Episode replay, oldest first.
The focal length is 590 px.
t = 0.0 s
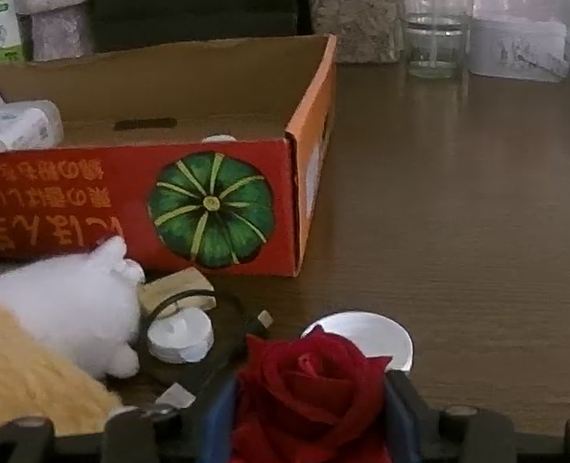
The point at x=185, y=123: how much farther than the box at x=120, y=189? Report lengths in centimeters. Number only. 22.0
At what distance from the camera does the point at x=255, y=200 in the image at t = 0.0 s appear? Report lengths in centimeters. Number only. 26.2
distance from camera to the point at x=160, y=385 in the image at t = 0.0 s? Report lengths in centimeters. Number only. 22.3
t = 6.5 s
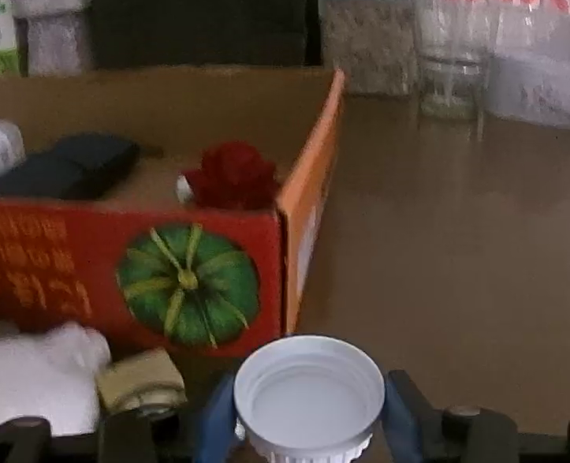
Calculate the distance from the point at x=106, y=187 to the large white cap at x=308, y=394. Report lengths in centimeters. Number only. 30.1
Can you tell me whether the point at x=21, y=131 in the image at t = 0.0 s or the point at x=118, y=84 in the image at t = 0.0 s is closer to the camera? point at x=21, y=131 in the image at t = 0.0 s
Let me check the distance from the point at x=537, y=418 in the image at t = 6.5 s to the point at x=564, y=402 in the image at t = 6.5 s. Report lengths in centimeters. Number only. 1.7
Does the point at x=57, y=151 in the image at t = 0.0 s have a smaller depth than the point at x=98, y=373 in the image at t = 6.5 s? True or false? false
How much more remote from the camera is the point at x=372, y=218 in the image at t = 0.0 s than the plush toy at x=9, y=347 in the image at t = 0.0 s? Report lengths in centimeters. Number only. 17.9
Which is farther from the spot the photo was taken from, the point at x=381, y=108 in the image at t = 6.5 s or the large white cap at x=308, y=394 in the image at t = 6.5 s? point at x=381, y=108 in the image at t = 6.5 s
